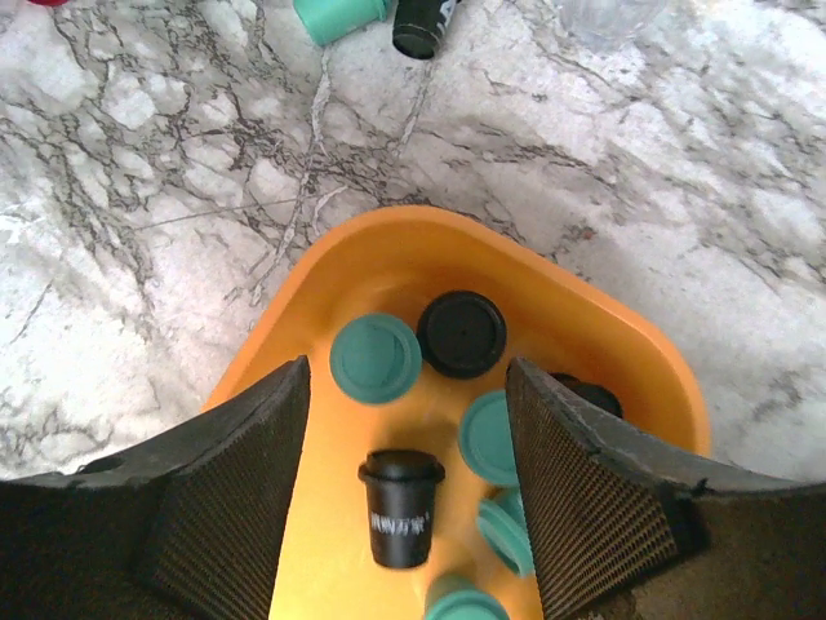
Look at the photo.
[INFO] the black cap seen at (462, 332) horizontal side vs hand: right
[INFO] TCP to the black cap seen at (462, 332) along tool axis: 4 centimeters
